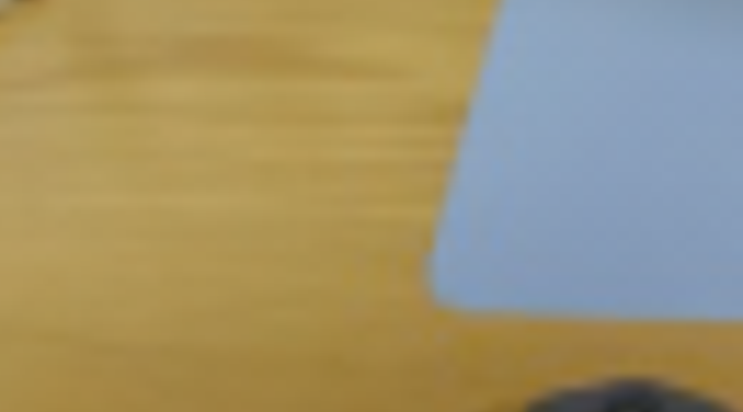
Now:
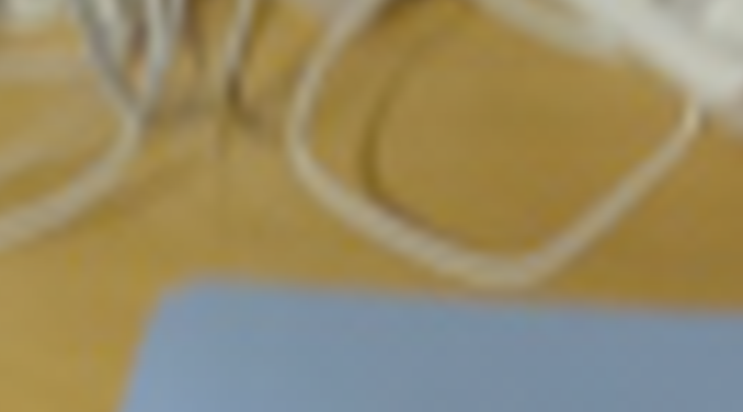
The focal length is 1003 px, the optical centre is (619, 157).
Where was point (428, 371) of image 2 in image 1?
out of view
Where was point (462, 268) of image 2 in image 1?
out of view
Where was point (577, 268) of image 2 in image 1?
out of view
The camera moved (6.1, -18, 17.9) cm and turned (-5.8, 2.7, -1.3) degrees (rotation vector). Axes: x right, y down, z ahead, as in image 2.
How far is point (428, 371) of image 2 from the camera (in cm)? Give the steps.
Match in image 1: out of view, so can't triangulate
Depth ~ 23.3 cm
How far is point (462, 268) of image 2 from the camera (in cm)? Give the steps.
Match in image 1: out of view, so can't triangulate
Depth ~ 25.3 cm
